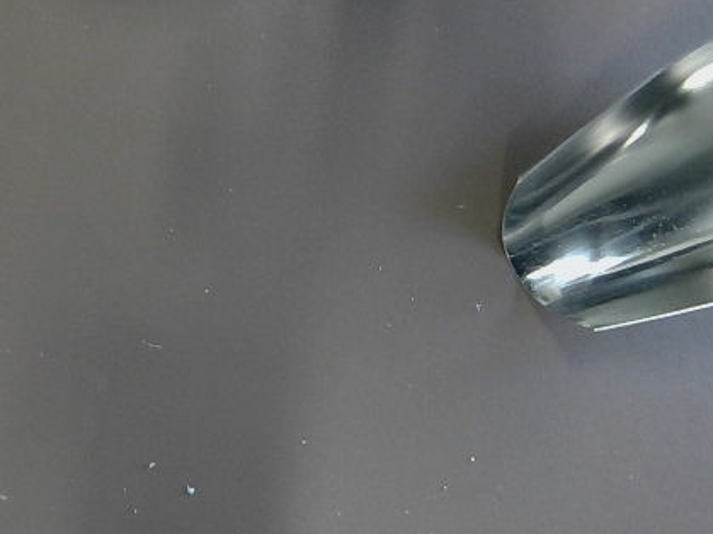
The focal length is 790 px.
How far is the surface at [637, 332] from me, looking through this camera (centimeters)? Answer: 34.5
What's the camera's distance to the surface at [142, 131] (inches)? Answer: 13.2
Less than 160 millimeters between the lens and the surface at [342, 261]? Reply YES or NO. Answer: NO.
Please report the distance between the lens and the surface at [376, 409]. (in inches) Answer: 13.4
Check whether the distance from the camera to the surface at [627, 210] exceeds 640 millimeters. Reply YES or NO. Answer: NO.
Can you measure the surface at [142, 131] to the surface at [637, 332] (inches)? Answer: 9.0
